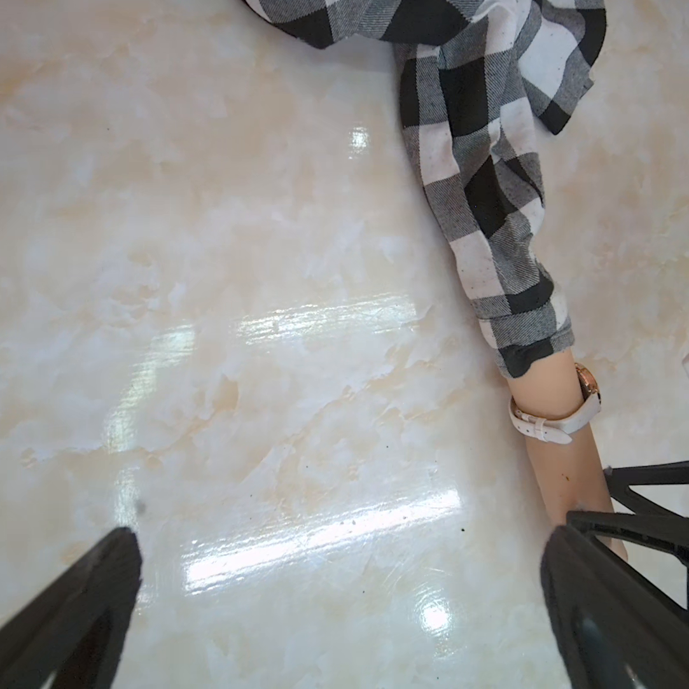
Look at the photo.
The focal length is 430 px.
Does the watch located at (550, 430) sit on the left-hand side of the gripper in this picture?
No.
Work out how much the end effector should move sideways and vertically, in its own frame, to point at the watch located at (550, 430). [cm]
Right by 12.6 cm, down by 9.6 cm.
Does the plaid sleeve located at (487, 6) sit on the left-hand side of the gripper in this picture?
No.
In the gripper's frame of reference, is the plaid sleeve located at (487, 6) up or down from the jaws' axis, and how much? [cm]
Up by 12.3 cm.
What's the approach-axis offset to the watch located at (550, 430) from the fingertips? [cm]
Roughly 14.2 cm.
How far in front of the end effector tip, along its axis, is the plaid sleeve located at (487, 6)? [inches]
Roughly 9.4 in.
